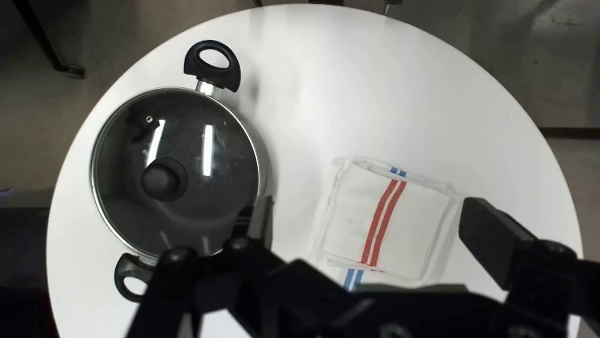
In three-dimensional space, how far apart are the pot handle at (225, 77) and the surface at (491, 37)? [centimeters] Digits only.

114.6

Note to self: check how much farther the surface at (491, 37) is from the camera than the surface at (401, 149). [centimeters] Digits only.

67.9

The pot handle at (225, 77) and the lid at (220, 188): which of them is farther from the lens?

lid

